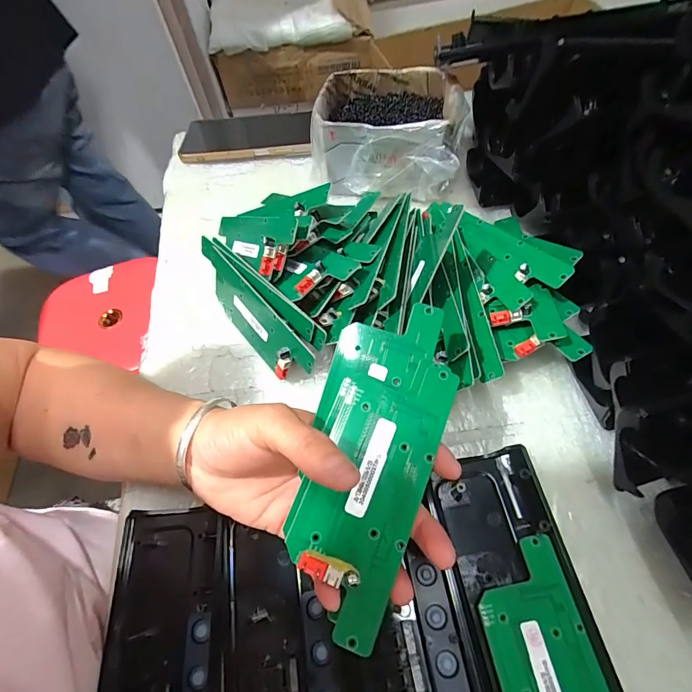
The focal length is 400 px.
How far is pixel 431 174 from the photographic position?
0.367m

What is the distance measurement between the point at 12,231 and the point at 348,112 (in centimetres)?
99.0

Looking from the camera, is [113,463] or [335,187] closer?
[113,463]

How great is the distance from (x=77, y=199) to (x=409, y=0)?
4.872ft

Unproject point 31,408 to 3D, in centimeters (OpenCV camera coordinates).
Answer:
(-21.4, 4.2, 26.9)

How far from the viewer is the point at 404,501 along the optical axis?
197 mm

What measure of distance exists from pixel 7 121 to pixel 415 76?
93.2 cm

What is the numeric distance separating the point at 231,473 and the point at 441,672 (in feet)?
0.530

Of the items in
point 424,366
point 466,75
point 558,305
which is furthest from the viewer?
point 466,75

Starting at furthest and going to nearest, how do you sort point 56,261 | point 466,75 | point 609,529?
point 56,261 > point 466,75 > point 609,529

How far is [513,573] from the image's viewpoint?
0.241 meters

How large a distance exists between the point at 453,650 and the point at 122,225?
1333mm

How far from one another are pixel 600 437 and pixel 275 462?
0.751ft

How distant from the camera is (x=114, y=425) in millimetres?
255

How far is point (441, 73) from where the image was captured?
1.248ft

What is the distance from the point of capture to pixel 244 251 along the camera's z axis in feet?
1.125

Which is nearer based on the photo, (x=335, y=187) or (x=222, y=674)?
(x=222, y=674)

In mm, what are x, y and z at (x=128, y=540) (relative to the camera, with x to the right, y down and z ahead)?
(-143, 128, 260)

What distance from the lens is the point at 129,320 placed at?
84.9cm

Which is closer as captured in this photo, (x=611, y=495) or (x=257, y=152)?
(x=611, y=495)

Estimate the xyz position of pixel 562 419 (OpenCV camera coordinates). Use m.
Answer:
(0.159, 0.054, 0.290)

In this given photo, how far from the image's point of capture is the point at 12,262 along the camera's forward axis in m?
1.498

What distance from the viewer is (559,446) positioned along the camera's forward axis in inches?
11.01
